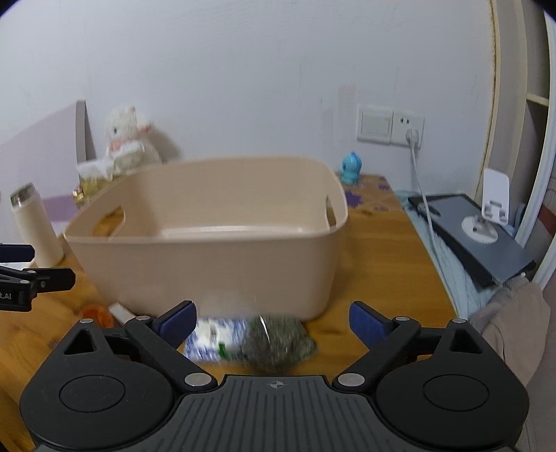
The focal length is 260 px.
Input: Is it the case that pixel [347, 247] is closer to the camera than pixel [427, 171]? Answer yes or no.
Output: Yes.
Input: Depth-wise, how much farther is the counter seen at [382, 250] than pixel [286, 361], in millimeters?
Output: 147 mm.
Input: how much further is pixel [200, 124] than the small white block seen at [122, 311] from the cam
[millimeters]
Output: 357 mm.
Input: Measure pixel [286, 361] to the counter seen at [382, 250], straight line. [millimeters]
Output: 226 mm.
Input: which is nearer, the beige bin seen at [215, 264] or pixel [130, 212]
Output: The beige bin seen at [215, 264].
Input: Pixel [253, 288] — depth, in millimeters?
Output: 222 mm.
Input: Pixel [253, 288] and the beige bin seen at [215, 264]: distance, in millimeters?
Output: 41 mm.
